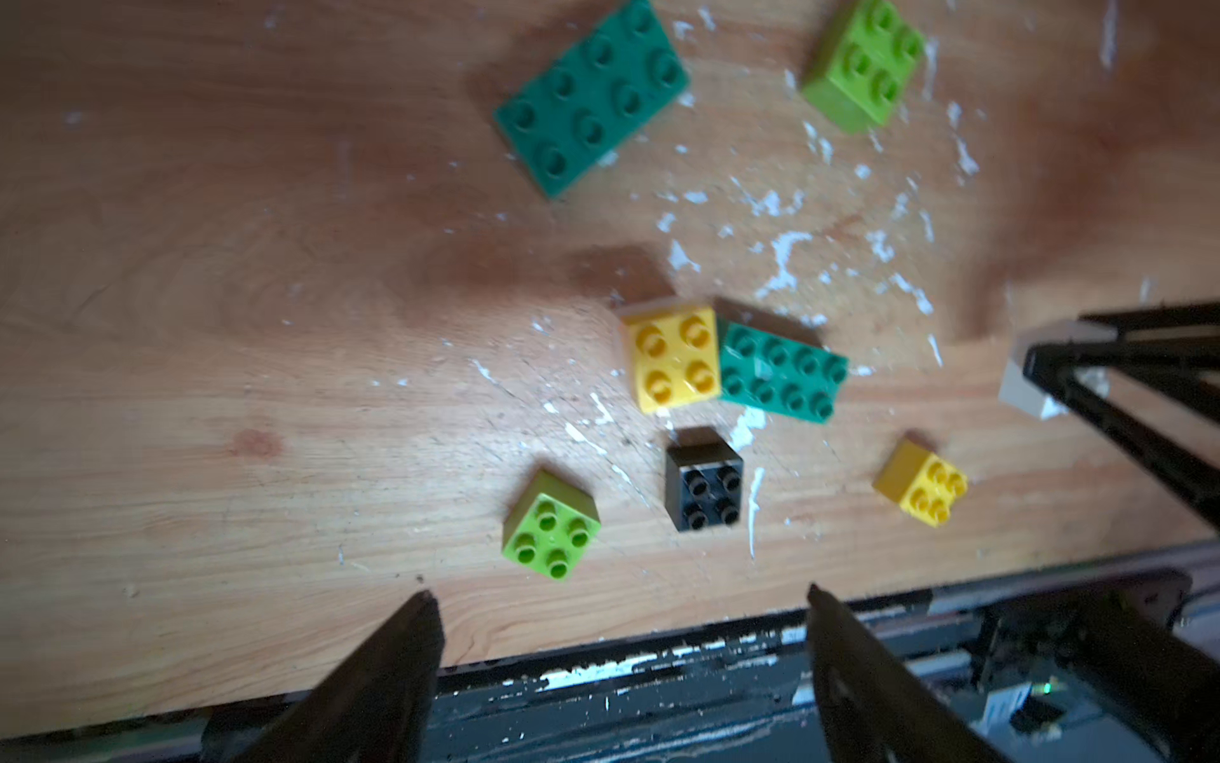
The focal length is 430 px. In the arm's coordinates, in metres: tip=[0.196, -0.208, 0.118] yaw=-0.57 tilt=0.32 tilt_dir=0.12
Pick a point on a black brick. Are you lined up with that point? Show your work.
Black brick: pixel (704, 479)
Going straight down, the gripper lands at: (559, 427)
Error right in the picture ≈ 0.061 m
Error up in the picture ≈ -0.021 m
Picture right, in the arm's axes = (cos(yaw), sin(yaw)) = (cos(-0.57), sin(-0.57)) = (0.842, -0.540)
Picture up, in the arm's axes = (-sin(yaw), cos(yaw)) = (0.540, 0.842)
Move = error right × picture right + error up × picture up = 0.061 × (0.842, -0.540) + (-0.021) × (0.540, 0.842) = (0.040, -0.051) m
Goal = tip + move = (0.196, -0.208) + (0.040, -0.051) = (0.236, -0.259) m
Distance to move = √(0.040² + (-0.051)²) = 0.065 m
Lined up (within 0.02 m)? 0.065 ≥ 0.02, so no
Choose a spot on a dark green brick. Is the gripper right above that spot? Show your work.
Dark green brick: pixel (782, 381)
Going straight down, the gripper lands at: (559, 427)
Error right in the picture ≈ 0.096 m
Error up in the picture ≈ 0.019 m
Picture right, in the arm's axes = (cos(yaw), sin(yaw)) = (cos(-0.57), sin(-0.57)) = (0.842, -0.540)
Picture up, in the arm's axes = (-sin(yaw), cos(yaw)) = (0.540, 0.842)
Move = error right × picture right + error up × picture up = 0.096 × (0.842, -0.540) + 0.019 × (0.540, 0.842) = (0.091, -0.036) m
Goal = tip + move = (0.196, -0.208) + (0.091, -0.036) = (0.287, -0.244) m
Distance to move = √(0.091² + (-0.036)²) = 0.098 m
Lined up (within 0.02 m)? 0.098 ≥ 0.02, so no
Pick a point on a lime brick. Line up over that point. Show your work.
Lime brick: pixel (550, 526)
Going straight down, the gripper lands at: (559, 427)
Error right in the picture ≈ -0.008 m
Error up in the picture ≈ -0.032 m
Picture right, in the arm's axes = (cos(yaw), sin(yaw)) = (cos(-0.57), sin(-0.57)) = (0.842, -0.540)
Picture up, in the arm's axes = (-sin(yaw), cos(yaw)) = (0.540, 0.842)
Move = error right × picture right + error up × picture up = -0.008 × (0.842, -0.540) + (-0.032) × (0.540, 0.842) = (-0.024, -0.023) m
Goal = tip + move = (0.196, -0.208) + (-0.024, -0.023) = (0.172, -0.231) m
Distance to move = √((-0.024)² + (-0.023)²) = 0.033 m
Already lined up (within 0.02 m)? 0.033 ≥ 0.02, so no
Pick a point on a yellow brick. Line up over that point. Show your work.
Yellow brick: pixel (669, 356)
Going straight down, the gripper lands at: (559, 427)
Error right in the picture ≈ 0.035 m
Error up in the picture ≈ 0.038 m
Picture right, in the arm's axes = (cos(yaw), sin(yaw)) = (cos(-0.57), sin(-0.57)) = (0.842, -0.540)
Picture up, in the arm's axes = (-sin(yaw), cos(yaw)) = (0.540, 0.842)
Move = error right × picture right + error up × picture up = 0.035 × (0.842, -0.540) + 0.038 × (0.540, 0.842) = (0.050, 0.013) m
Goal = tip + move = (0.196, -0.208) + (0.050, 0.013) = (0.246, -0.195) m
Distance to move = √(0.050² + 0.013²) = 0.052 m
Already lined up (within 0.02 m)? 0.052 ≥ 0.02, so no
